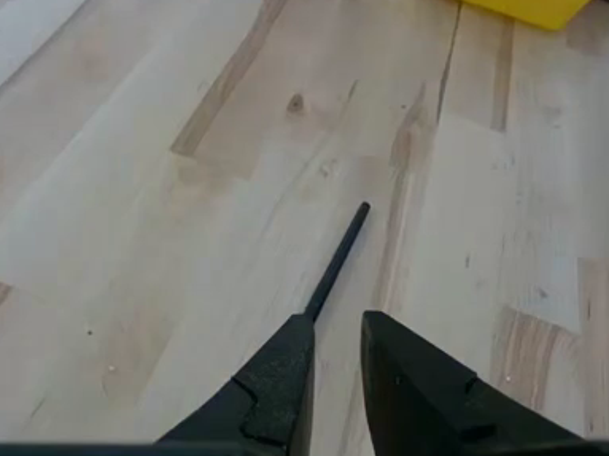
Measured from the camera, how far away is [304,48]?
0.33 meters

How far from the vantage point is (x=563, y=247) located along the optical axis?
273mm

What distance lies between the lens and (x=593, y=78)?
382 mm

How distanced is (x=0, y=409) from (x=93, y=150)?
123mm

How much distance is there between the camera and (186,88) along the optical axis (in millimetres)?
282

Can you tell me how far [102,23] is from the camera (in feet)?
0.98

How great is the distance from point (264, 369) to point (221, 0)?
1.035 ft

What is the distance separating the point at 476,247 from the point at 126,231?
0.550 ft

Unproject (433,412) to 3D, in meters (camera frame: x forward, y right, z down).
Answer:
(0.065, 0.016, 0.023)

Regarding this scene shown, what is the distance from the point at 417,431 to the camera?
0.07 meters

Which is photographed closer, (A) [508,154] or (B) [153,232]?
(B) [153,232]

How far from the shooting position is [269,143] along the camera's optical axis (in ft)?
0.89

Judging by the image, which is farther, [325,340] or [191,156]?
[191,156]

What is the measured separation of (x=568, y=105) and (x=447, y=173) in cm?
13.2

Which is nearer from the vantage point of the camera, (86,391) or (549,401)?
(86,391)

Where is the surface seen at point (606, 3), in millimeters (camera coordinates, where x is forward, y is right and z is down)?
(463, 266, -197)

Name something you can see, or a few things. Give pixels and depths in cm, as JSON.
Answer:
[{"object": "brush", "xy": [337, 262], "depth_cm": 23.4}]

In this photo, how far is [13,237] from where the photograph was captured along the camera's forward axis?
0.680 feet
